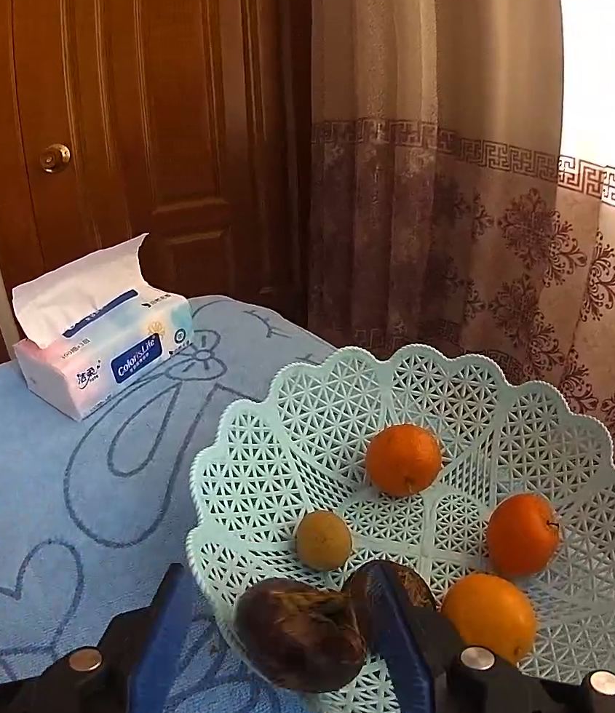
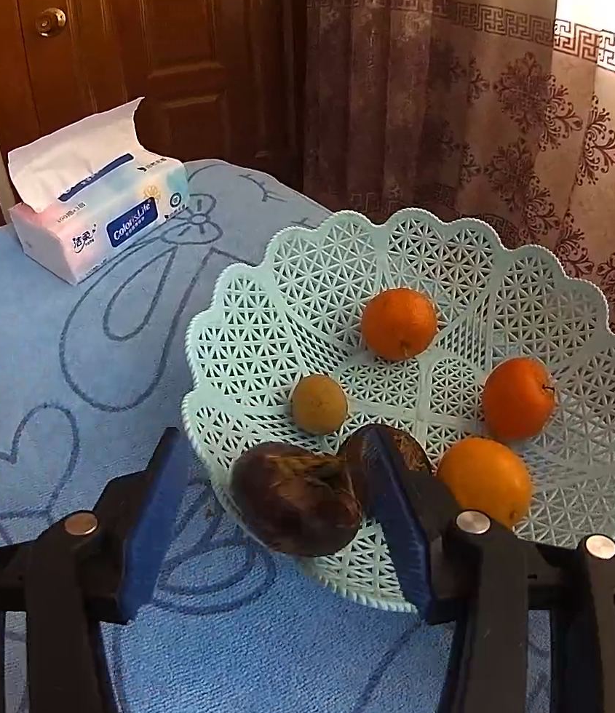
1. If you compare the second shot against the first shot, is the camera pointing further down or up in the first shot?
Up
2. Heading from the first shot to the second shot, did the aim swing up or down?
Down
